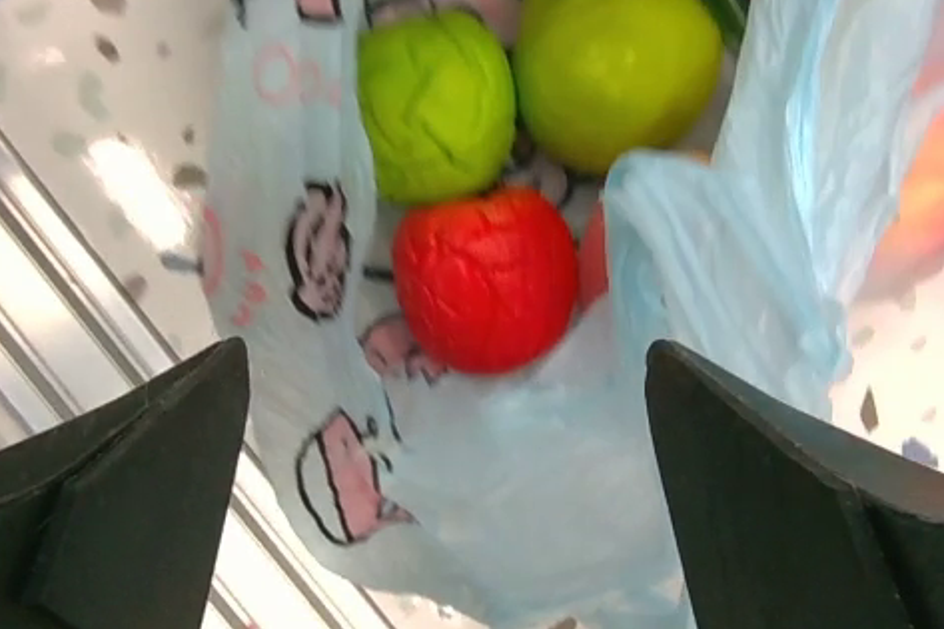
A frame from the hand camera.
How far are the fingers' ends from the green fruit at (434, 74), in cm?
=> 12.8 cm
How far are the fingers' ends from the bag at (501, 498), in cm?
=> 11.3 cm
